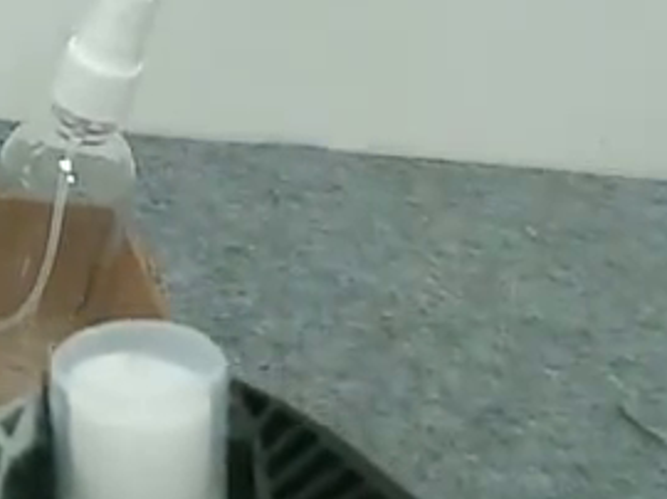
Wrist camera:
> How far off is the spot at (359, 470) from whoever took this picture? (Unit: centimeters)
10.9 cm.
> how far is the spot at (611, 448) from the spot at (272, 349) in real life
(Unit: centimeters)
16.9 cm.
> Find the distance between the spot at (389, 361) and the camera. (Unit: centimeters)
54.9 cm.
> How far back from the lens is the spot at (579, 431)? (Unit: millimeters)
555 mm.
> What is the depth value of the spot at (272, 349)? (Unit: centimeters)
53.0 cm.
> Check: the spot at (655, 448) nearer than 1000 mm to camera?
Yes.
